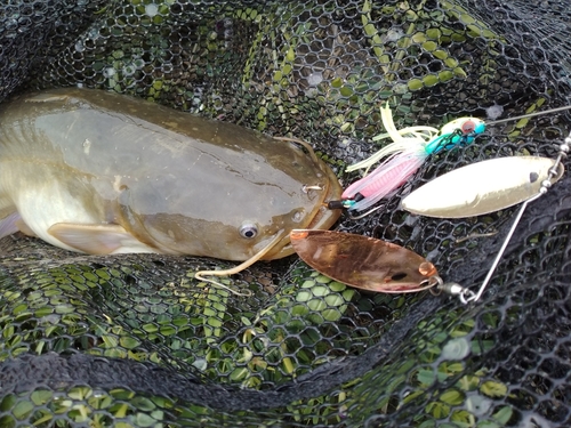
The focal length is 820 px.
[request] Width across the copper spinner blade near (363, 261), please.
[reply] 19 mm
[request] How far from the camera would you say the copper spinner blade near (363, 261) is?
[reply] 308 mm
[request] Longest visible extent of the copper spinner blade near (363, 261)?
[reply] 56 mm
